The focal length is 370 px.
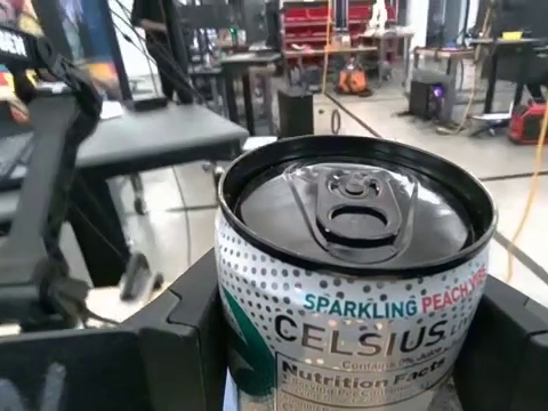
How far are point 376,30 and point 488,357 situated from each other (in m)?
5.569

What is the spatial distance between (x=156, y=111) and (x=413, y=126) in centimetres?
374.9

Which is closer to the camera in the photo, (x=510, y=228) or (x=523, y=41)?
(x=510, y=228)

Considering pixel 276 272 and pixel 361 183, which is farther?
pixel 361 183

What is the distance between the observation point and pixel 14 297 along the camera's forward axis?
0.412 m

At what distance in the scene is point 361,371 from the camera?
6.6 cm

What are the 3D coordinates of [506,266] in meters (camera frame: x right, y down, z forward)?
(1.235, 0.326, 1.836)

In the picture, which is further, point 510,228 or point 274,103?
point 274,103

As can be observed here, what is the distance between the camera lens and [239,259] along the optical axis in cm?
6.9

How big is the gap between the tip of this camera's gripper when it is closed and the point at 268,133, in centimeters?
381.2

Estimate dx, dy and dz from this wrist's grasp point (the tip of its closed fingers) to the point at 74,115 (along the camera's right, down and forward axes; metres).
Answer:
(-0.284, -0.138, 0.404)

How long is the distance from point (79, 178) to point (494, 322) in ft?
2.979

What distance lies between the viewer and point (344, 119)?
4704 mm

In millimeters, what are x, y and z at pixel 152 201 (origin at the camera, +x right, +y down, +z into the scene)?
(-918, -29, 2894)

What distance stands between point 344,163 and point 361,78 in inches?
218.61

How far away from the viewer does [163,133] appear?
974 millimetres

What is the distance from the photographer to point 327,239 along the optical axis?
0.072 meters

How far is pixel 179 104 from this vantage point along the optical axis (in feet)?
4.248

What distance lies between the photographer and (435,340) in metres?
0.065

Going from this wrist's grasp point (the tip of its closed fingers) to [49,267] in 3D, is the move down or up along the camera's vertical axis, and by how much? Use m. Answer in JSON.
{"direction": "down", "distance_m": 0.052}

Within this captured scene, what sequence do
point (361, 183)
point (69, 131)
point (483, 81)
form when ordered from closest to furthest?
point (361, 183)
point (69, 131)
point (483, 81)

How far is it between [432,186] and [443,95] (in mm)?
4748

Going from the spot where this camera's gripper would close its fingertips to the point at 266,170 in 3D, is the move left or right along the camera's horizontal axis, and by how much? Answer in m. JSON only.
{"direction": "left", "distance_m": 0.022}

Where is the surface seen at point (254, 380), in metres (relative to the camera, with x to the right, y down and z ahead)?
(-0.004, 0.036, 0.076)

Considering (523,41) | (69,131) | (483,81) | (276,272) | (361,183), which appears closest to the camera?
(276,272)

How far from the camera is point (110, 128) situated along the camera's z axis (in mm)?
1055

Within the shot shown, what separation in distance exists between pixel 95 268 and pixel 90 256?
0.123 feet
